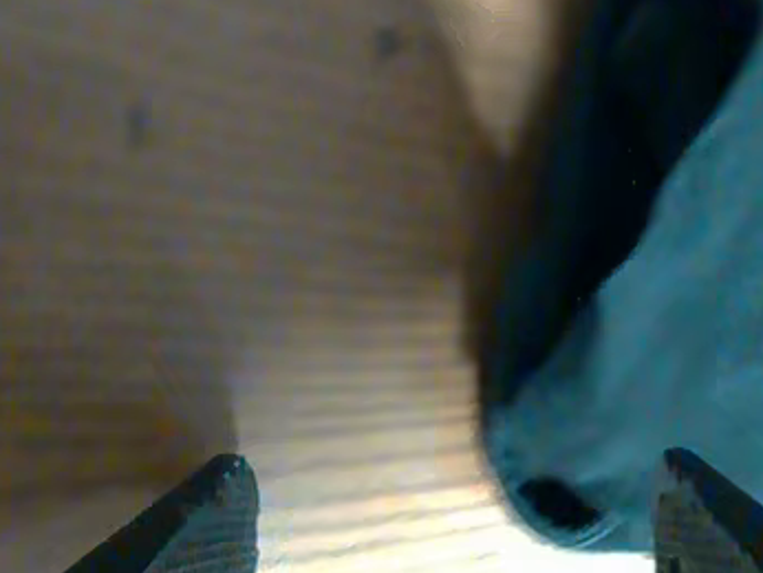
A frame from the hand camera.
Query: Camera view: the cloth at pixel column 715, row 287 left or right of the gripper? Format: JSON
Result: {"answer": "right"}
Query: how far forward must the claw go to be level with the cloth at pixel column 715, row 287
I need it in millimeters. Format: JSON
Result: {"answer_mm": 42}
